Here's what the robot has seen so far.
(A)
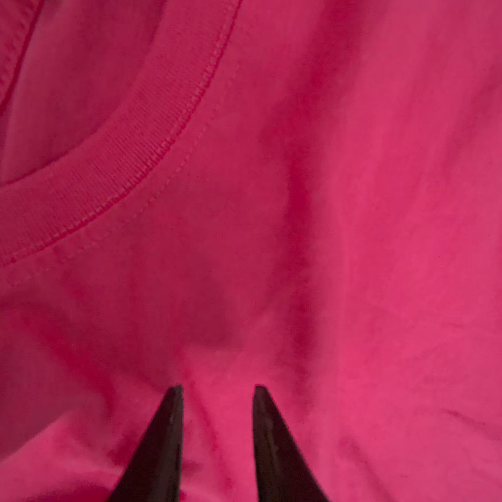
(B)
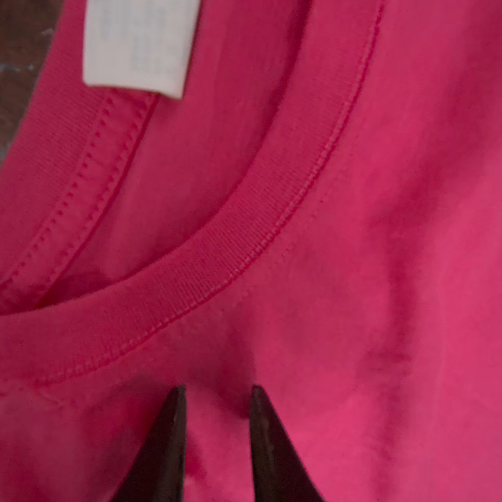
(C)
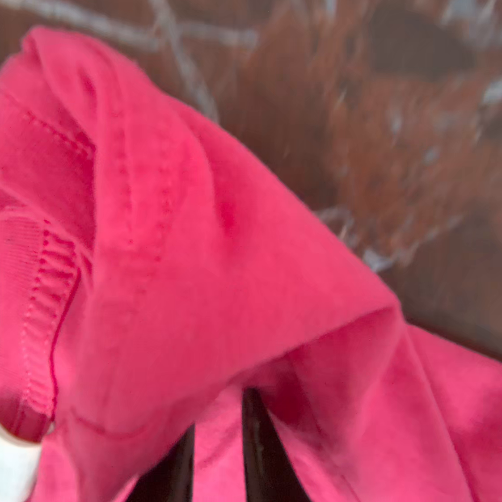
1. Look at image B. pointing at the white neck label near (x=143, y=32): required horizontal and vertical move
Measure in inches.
left 0.7 and up 3.8
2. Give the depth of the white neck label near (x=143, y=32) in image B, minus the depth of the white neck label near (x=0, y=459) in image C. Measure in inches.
-1.0
